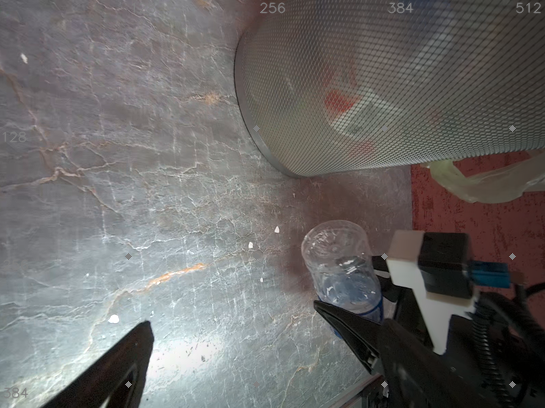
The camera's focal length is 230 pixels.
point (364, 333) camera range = 8 in
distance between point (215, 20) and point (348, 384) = 22 in
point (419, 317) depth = 8 in
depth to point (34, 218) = 6 in
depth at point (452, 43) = 6 in
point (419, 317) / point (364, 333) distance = 2 in
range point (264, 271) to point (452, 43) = 10 in
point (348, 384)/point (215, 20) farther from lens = Point (348, 384)
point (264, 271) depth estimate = 11 in
